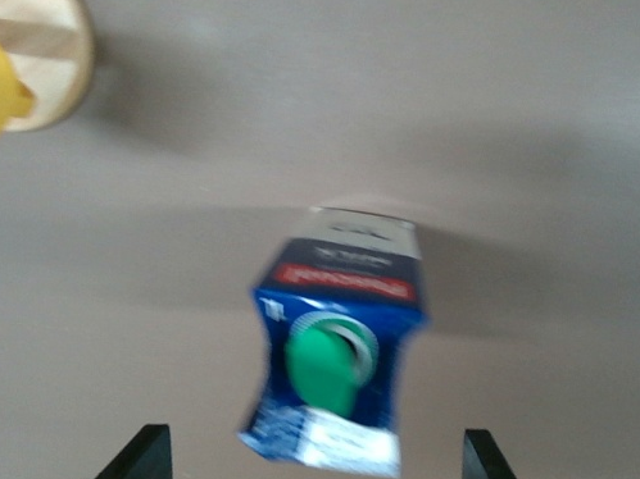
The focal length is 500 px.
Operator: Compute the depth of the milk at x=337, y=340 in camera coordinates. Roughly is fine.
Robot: about 0.19 meters
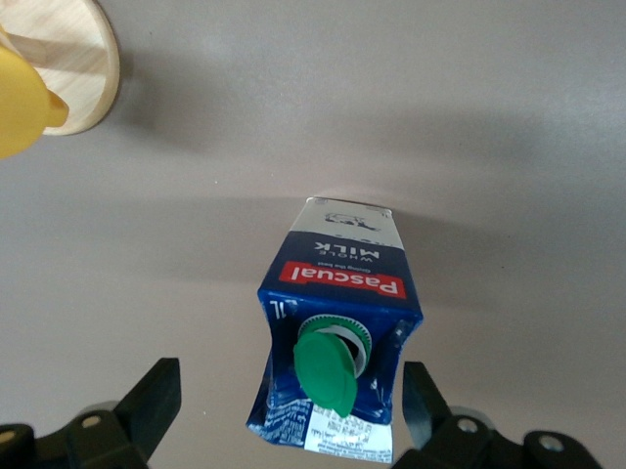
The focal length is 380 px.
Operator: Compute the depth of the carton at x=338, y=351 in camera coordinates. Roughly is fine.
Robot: about 0.14 meters
